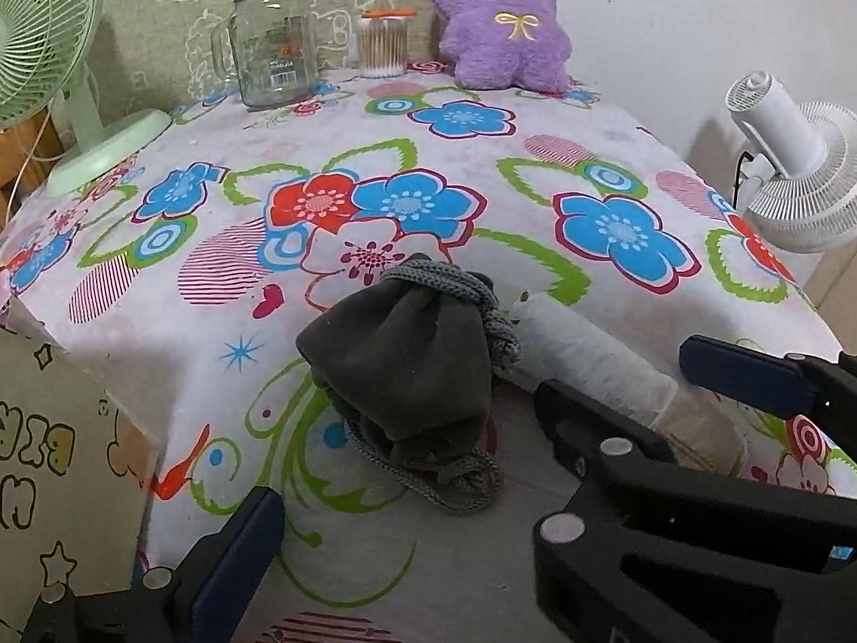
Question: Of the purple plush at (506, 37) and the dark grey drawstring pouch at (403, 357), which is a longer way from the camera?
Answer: the purple plush

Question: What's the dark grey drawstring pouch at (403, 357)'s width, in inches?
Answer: 2.3 in

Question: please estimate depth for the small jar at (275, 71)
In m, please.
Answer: 0.288 m

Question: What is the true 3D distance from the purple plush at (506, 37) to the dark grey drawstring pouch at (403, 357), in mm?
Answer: 377 mm

